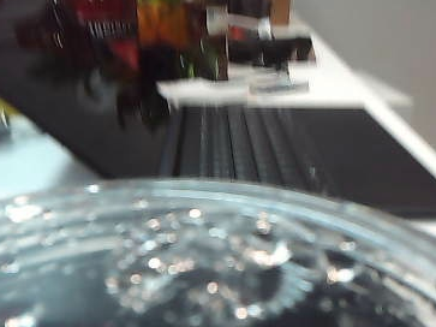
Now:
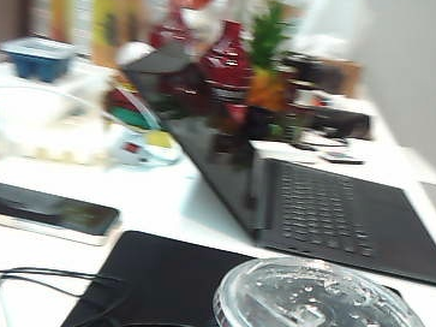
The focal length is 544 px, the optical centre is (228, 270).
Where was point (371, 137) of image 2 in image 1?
[314, 58]
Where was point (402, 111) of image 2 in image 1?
[346, 34]
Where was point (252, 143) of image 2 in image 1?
[159, 87]
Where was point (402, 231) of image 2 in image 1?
[372, 155]
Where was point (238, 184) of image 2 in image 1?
[122, 137]
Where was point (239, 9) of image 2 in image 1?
out of view
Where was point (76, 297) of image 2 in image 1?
out of view
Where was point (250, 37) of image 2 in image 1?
out of view
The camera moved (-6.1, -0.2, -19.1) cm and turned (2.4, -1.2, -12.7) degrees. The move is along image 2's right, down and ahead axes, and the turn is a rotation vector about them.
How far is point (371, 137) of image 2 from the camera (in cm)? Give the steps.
Same point in image 1: (314, 58)
Lens distortion: small
With the camera's turn undone = (314, 58) rotated by (-2.4, 1.2, 12.7) degrees = (366, 108)
Disparity in y = 108 - 137 = -29 px
Pixels from centre = 108 - 270 = -162 px
Depth = (focal length * move down - pixels from centre * move ahead) / disparity = (544 * (-0.2) - (-162) * (-19.1)) / (-29) = (-108.8 - 3094.2) / (-29) = -3203 / (-29) = 110.4 cm
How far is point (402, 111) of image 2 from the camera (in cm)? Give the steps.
Same point in image 1: (346, 34)
Lens distortion: small
With the camera's turn undone = (346, 34) rotated by (-2.4, 1.2, 12.7) degrees = (402, 92)
Disparity in y = 92 - 111 = -19 px
Pixels from centre = 92 - 270 = -178 px
Depth = (focal length * move down - pixels from centre * move ahead) / disparity = (544 * (-0.2) - (-178) * (-19.1)) / (-19) = (-108.8 - 3399.8) / (-19) = -3508.6 / (-19) = 184.7 cm
